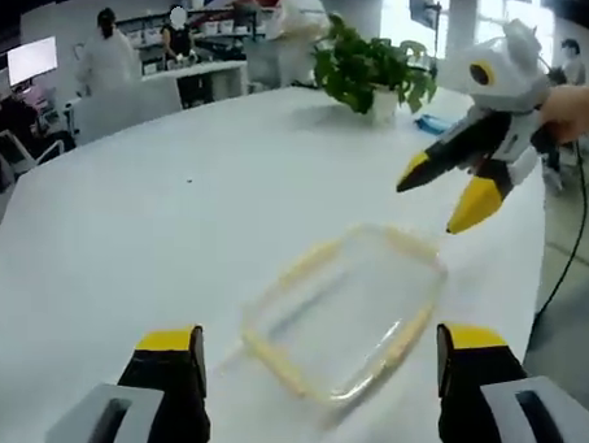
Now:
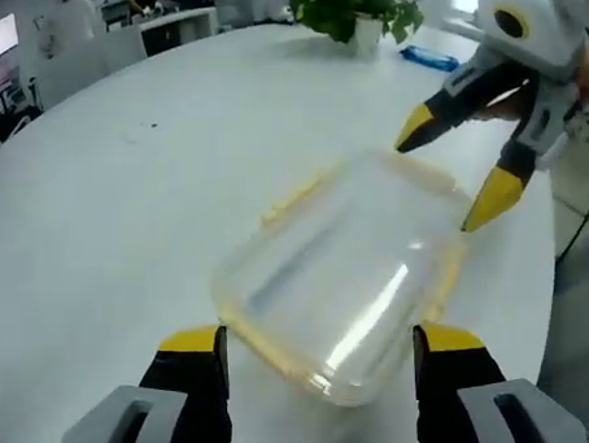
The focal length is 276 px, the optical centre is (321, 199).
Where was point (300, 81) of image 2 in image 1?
[320, 150]
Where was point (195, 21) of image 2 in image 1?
[227, 73]
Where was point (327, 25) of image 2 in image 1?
[348, 96]
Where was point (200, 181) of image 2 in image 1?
[228, 233]
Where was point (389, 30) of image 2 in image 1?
[405, 100]
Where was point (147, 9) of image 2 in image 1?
[180, 56]
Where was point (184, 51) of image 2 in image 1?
[217, 107]
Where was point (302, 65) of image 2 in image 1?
[324, 134]
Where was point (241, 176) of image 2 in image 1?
[264, 233]
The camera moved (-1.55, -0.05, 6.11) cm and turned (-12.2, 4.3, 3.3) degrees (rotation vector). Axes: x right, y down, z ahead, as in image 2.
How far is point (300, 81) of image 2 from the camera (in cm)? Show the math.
In image 1: (320, 150)
Lens distortion: too large to triangulate
Depth: about 52.0 cm
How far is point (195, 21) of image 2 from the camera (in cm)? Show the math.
In image 1: (227, 73)
Lens distortion: too large to triangulate
Depth: about 246.3 cm
